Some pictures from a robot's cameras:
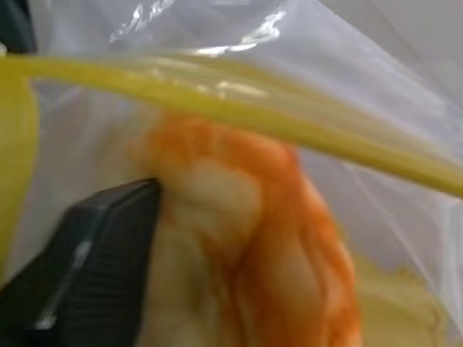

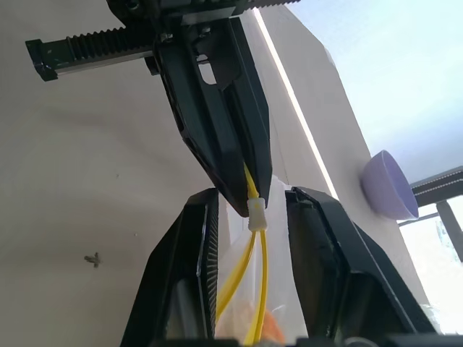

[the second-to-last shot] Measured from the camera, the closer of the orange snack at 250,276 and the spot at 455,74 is the orange snack at 250,276.
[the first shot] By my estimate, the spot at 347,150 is 61 mm from the camera.
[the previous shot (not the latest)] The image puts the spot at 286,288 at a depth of 96 mm.
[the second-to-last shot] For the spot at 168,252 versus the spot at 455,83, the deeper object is the spot at 455,83.
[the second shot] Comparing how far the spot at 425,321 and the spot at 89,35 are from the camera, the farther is the spot at 89,35.
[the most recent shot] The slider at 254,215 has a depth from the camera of 101 mm.
